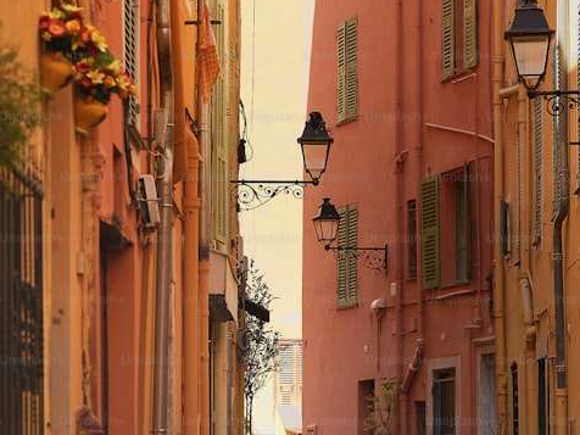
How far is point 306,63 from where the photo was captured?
3889cm

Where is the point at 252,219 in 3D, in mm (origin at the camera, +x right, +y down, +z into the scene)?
(-836, 55, 43336)

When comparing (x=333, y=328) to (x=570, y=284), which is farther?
(x=333, y=328)

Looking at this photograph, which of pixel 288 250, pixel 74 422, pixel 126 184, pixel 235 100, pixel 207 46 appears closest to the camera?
pixel 74 422

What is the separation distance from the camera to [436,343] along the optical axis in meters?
31.7

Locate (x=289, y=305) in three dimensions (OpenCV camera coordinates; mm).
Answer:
(-12, 1981, 43341)

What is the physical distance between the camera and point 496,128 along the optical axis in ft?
92.2

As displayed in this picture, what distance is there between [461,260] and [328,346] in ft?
22.2

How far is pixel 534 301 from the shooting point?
25138 millimetres

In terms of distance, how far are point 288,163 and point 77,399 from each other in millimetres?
32816

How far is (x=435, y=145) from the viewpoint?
3212 centimetres

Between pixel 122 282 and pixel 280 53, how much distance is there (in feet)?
96.8

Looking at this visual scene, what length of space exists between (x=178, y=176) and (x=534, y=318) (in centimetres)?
1053

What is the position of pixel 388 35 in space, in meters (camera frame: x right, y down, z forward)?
(1.74, -3.23, 34.05)

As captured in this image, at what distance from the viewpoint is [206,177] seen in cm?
1818

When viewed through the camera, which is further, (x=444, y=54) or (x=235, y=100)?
(x=444, y=54)

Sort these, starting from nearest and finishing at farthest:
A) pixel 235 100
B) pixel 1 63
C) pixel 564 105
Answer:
pixel 1 63
pixel 564 105
pixel 235 100

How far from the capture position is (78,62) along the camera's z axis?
8.98m

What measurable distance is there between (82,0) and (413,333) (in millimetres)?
22813

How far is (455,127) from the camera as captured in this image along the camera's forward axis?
3126 centimetres

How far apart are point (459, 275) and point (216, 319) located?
958cm

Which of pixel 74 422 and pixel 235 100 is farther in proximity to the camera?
pixel 235 100

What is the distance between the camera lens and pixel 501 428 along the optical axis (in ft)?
91.2
